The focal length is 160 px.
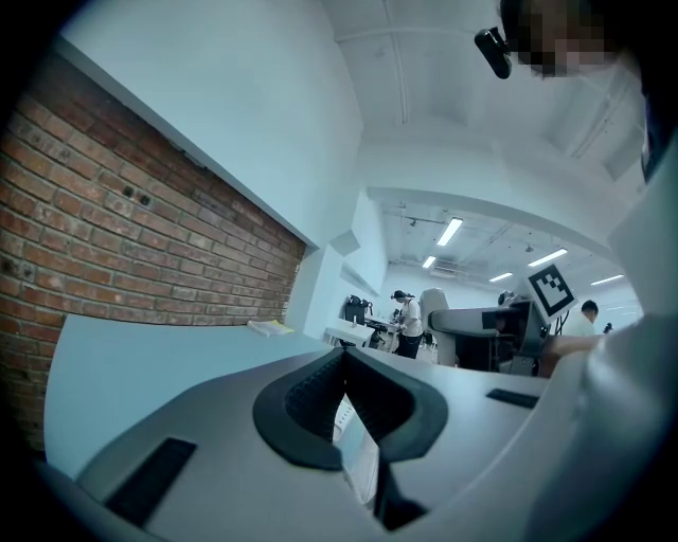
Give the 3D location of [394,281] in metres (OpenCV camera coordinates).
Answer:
(1.984, 0.458, 5.766)

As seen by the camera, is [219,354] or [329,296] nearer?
[219,354]

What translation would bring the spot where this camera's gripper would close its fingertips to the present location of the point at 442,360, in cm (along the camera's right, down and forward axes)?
(12.4, 6.7, 6.2)

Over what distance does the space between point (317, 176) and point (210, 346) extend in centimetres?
116.3

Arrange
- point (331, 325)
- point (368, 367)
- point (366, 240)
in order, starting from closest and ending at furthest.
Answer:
1. point (368, 367)
2. point (331, 325)
3. point (366, 240)

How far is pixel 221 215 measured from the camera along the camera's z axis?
634 millimetres

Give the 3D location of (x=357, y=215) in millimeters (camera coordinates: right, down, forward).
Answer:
(139, -458, 1326)

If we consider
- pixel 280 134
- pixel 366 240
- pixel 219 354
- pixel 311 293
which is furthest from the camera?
pixel 366 240

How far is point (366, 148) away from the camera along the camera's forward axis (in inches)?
60.47

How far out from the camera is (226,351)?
50.8 cm

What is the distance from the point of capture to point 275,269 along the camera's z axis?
1.053 metres

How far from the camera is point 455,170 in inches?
46.18

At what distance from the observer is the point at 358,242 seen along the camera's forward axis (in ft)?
4.884

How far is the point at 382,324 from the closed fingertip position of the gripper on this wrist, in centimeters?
388.4

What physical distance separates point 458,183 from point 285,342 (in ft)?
5.995

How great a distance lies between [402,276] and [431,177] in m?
4.852

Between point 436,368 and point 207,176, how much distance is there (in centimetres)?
89.2

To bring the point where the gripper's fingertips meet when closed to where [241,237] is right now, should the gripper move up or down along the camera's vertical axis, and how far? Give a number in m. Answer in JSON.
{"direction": "up", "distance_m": 0.218}

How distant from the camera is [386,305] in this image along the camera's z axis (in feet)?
18.361

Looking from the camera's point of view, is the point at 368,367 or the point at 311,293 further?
the point at 311,293

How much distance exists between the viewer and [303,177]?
2.984 feet

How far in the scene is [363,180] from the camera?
1.422m

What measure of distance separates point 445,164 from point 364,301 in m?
2.717

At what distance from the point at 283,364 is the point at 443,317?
0.178 meters

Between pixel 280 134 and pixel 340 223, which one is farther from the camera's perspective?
pixel 340 223

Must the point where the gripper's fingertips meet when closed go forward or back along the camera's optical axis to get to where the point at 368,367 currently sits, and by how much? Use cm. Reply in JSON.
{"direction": "back", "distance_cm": 2.9}

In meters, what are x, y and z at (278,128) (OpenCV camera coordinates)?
(-0.319, -0.711, 0.624)
